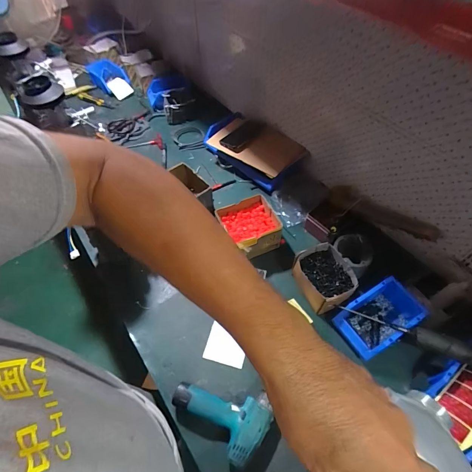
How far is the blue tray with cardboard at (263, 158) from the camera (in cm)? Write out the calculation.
Edges: (220, 121), (291, 172)
Actual size ≈ 30.1 cm
Apparent size = sqrt((291 - 220)^2 + (172 - 121)^2) = 87 px
Focal length ≈ 300 px
Distance from the camera = focal length * actual size / apparent size = 300 * 30.1 / 87 = 103.8 cm
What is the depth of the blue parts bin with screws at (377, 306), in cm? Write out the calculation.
Edges: (348, 344), (412, 294)
Actual size ≈ 19.4 cm
Apparent size = sqrt((412 - 348)^2 + (344 - 294)^2) = 81 px
Distance from the camera = focal length * actual size / apparent size = 300 * 19.4 / 81 = 71.9 cm
